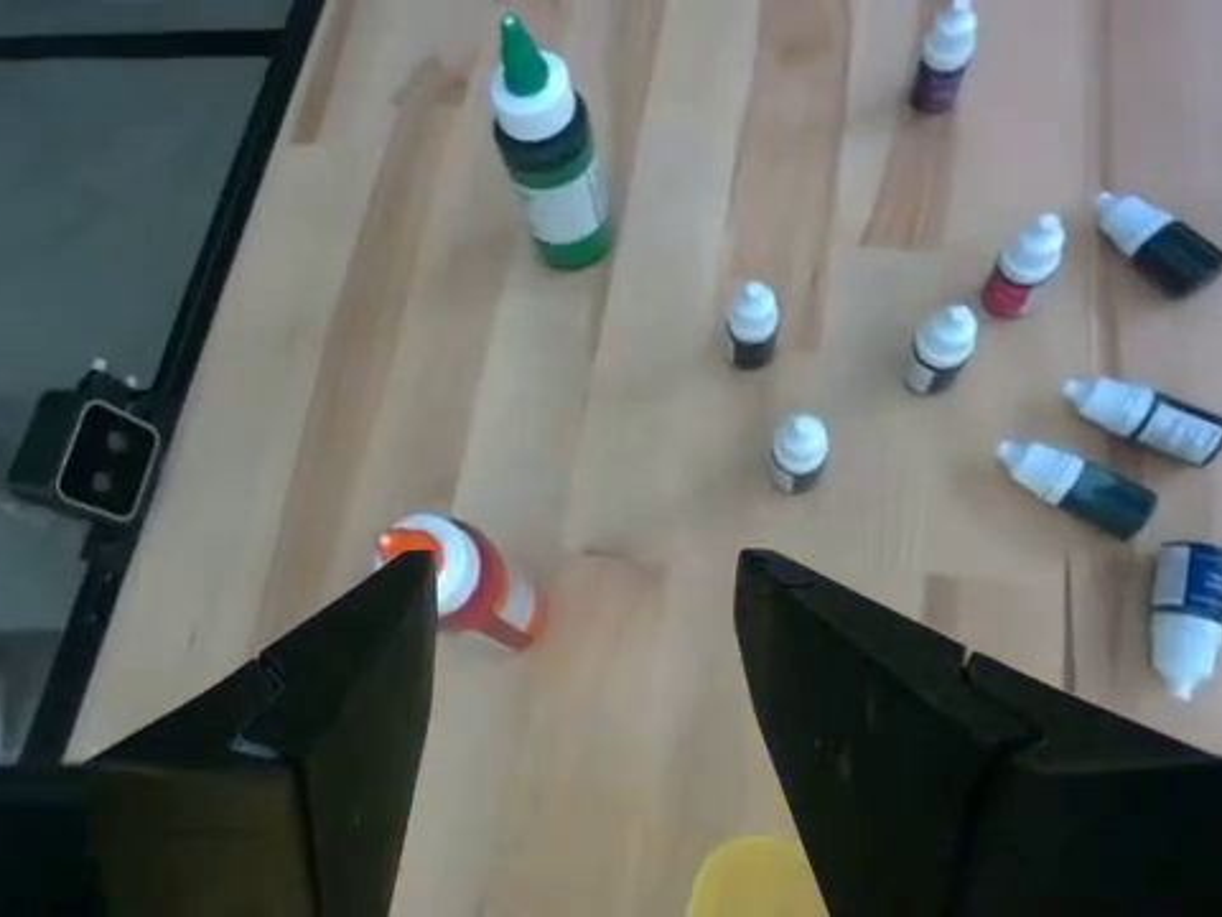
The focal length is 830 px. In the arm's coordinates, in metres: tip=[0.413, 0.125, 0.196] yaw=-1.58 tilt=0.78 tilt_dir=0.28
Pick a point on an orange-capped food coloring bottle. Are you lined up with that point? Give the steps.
Orange-capped food coloring bottle: pixel (492, 607)
Where the gripper would land, going straight down: (715, 712)
Gap right in the picture ≈ -0.059 m
Gap up in the picture ≈ 0.026 m
Picture right, in the arm's axes = (cos(yaw), sin(yaw)) = (cos(-1.58), sin(-1.58)) = (-0.009, -1.000)
Picture up, in the arm's axes = (-sin(yaw), cos(yaw)) = (1.000, -0.009)
Move = gap right · picture right + gap up · picture up = -0.059 · (-0.009, -1.000) + 0.026 · (1.000, -0.009) = (0.027, 0.059) m
New position = tip + move = (0.413, 0.125) + (0.027, 0.059) = (0.440, 0.184) m
Length of the move = √(0.027² + 0.059²) = 0.065 m
Lined up (within 0.02 m)? 0.065 ≥ 0.02, so no
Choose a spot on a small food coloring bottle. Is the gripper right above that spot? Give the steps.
Small food coloring bottle: pixel (1070, 482)
Where the gripper would land, going straight down: (715, 712)
Gap right in the picture ≈ 0.122 m
Gap up in the picture ≈ 0.069 m
Picture right, in the arm's axes = (cos(yaw), sin(yaw)) = (cos(-1.58), sin(-1.58)) = (-0.009, -1.000)
Picture up, in the arm's axes = (-sin(yaw), cos(yaw)) = (1.000, -0.009)
Move = gap right · picture right + gap up · picture up = 0.122 · (-0.009, -1.000) + 0.069 · (1.000, -0.009) = (0.068, -0.123) m
New position = tip + move = (0.413, 0.125) + (0.068, -0.123) = (0.481, 0.002) m
Length of the move = √(0.068² + (-0.123)²) = 0.141 m
Lined up (within 0.02 m)? 0.141 ≥ 0.02, so no
